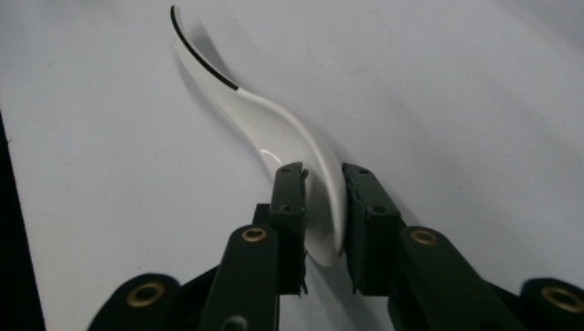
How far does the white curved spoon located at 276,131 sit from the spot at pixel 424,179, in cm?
5.8cm
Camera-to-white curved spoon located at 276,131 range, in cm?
10.2cm
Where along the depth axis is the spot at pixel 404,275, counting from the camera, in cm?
6.3cm
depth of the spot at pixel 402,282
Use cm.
6.5cm
